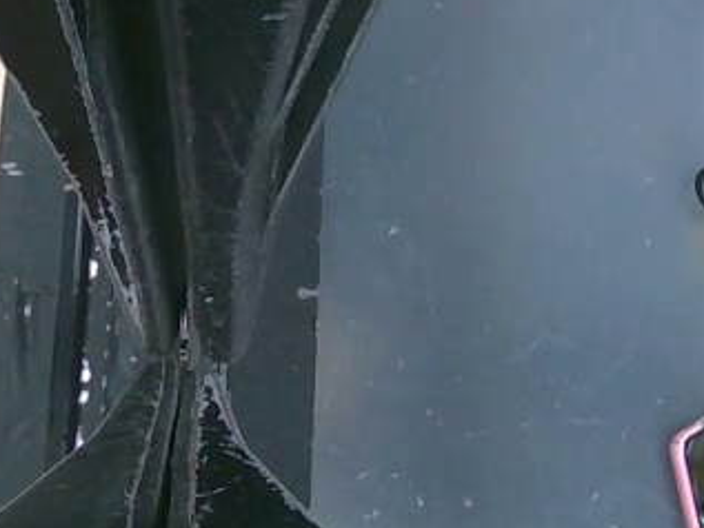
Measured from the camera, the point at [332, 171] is 41.6 centimeters away.
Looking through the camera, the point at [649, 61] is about 61.9 centimeters away.
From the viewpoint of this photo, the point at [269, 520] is 8.2 centimeters away.
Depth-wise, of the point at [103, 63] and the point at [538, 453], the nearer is the point at [103, 63].
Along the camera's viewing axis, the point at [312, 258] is 39.9 centimeters out.
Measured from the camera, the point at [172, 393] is 12.3 centimeters away.
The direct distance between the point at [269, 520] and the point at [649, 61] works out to 59.8 centimeters.
